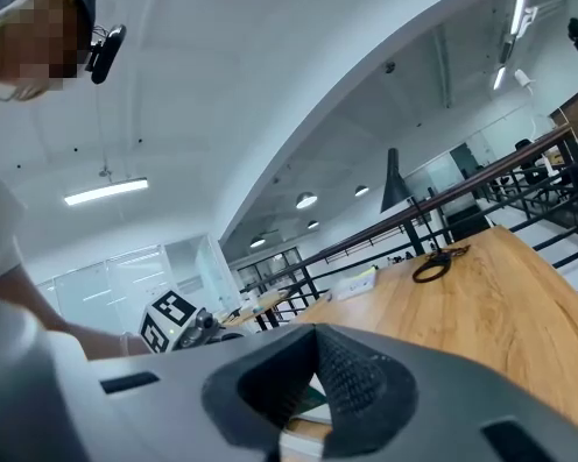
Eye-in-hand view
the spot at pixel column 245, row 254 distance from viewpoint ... 613 cm.
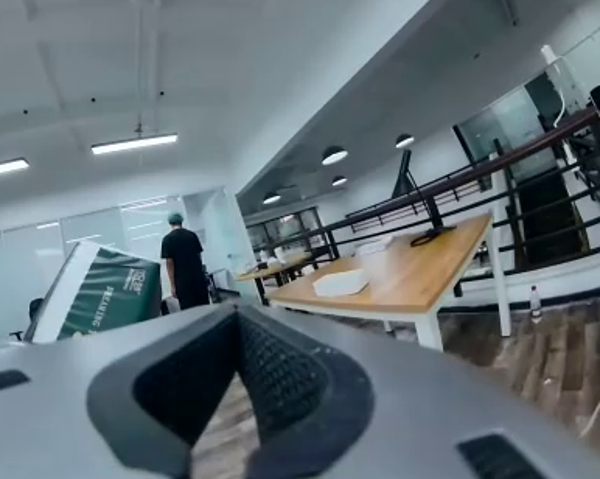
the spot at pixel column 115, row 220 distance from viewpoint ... 309 cm.
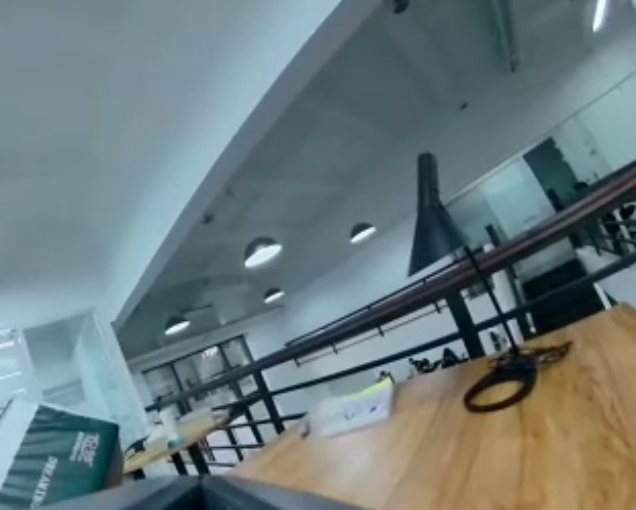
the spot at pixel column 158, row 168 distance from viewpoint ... 214 cm.
